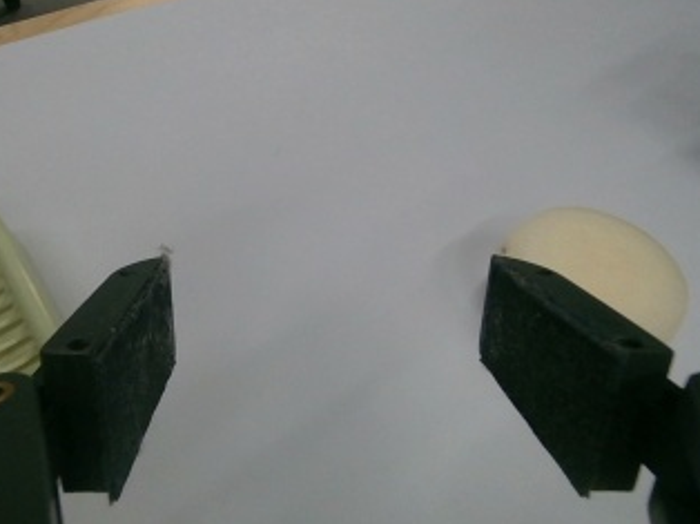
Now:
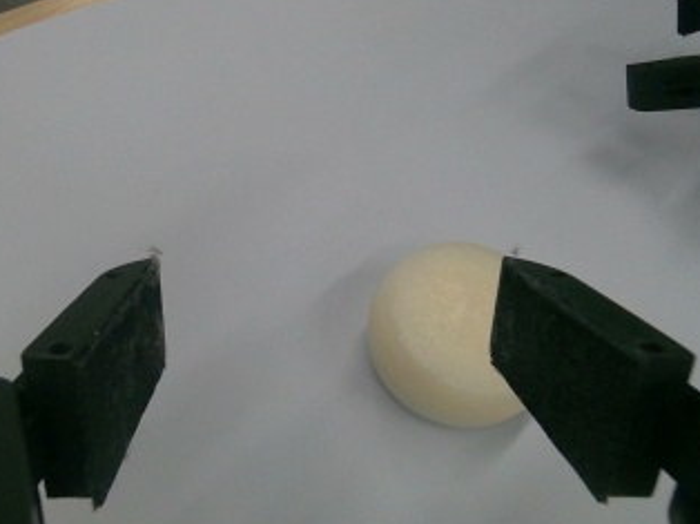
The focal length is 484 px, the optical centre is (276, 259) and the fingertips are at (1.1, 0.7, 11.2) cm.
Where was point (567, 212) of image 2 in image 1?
[668, 197]
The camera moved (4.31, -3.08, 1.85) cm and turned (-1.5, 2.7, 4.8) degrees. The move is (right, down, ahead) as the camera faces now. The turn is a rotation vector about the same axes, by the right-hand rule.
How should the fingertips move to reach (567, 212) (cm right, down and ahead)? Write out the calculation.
Match in image 1: (668, 197)
Lens distortion: small
Without the rotation = (668, 197) rotated by (1.5, -2.7, -4.8) degrees = (626, 156)
Parallax in x = 626 - 567 = 59 px
Pixels from centre = 626 - 276 = 350 px
Depth = (focal length * move right - pixels from centre * move ahead) / parallax = (484 * 4.31 - 350 * 1.85) / 59 = (2086.04 - 647.5) / 59 = 1438.54 / 59 = 24.4 cm
Right of the camera = (x - centre x) * depth / focal length = (567 - 276) * 24.4 / 484 = 14.7 cm
Down from the camera = (y - centre y) * depth / focal length = (212 - 259) * 24.4 / 484 = -2.4 cm
Offset = (right, down, depth) - fingertips = (14.7, -2.4, 24.4) - (1.1, 0.7, 11.2) = (13.6, -3.1, 13.2) cm
Between the fingers? no
